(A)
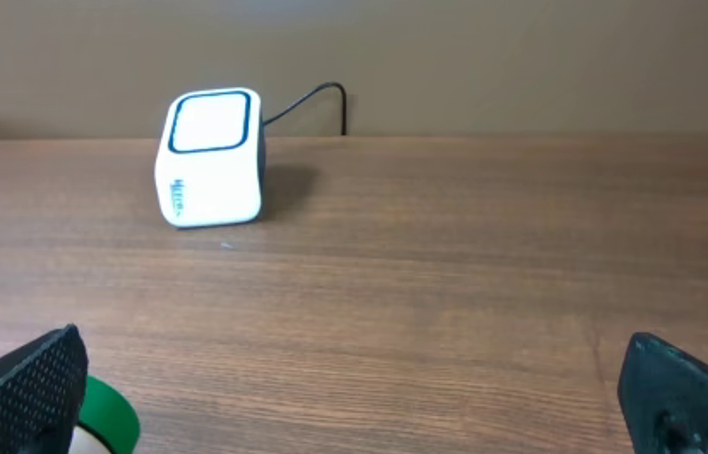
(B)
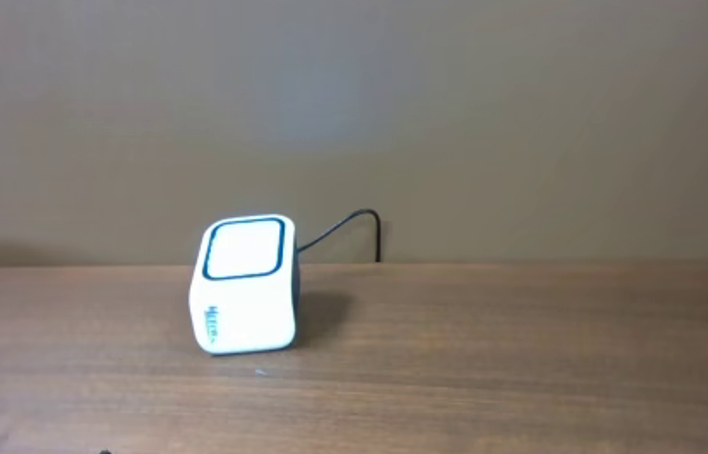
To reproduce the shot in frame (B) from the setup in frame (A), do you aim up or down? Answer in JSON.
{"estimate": "up"}
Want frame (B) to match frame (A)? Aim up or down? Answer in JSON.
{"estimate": "down"}
